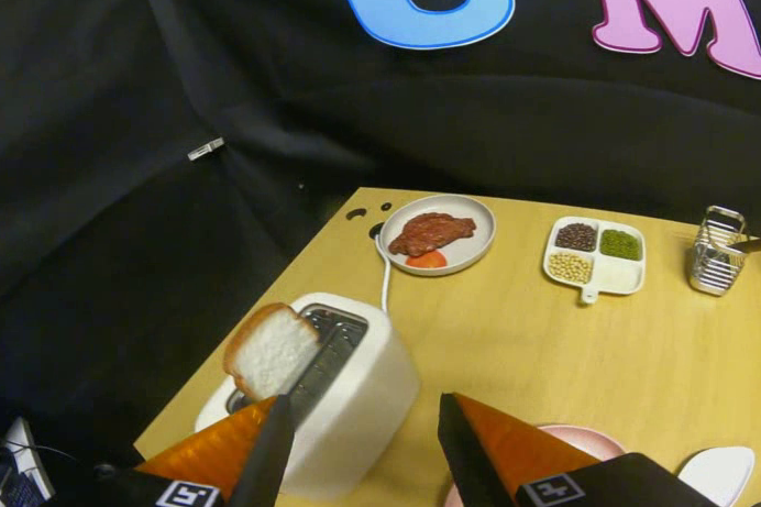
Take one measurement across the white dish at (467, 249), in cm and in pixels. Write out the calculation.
True span ≈ 20.1 cm
Opposite edges: (379, 235), (494, 235)
Span in the image = 494 - 379 = 115 px
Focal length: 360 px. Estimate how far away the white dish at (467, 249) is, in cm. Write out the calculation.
Distance from the camera = focal length · true span / span in the image = 360 · 20.1 / 115 = 62.9 cm
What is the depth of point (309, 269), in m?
0.660
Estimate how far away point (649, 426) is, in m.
0.270
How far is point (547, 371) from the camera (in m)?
0.381
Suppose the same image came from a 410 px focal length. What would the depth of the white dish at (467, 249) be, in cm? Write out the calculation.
Distance from the camera = focal length · true span / span in the image = 410 · 20.1 / 115 = 71.7 cm
